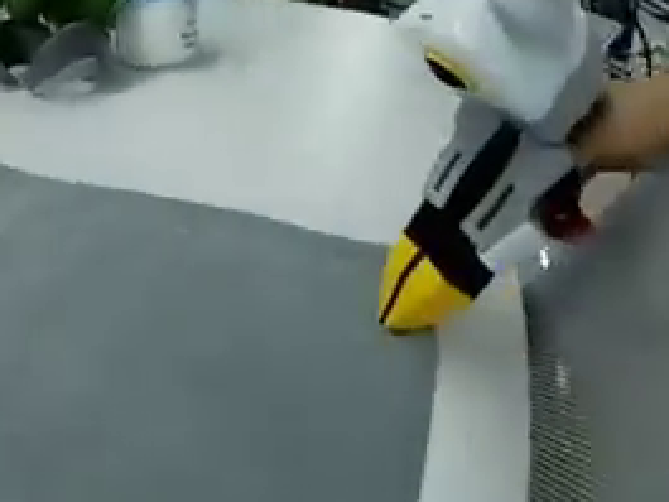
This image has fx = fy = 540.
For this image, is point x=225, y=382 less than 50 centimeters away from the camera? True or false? True
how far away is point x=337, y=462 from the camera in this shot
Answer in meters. Around 0.205 meters
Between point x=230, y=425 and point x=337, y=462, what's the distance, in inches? Around 1.8 inches
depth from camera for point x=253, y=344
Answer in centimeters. Around 25.0 centimeters
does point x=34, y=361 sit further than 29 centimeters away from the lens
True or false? False
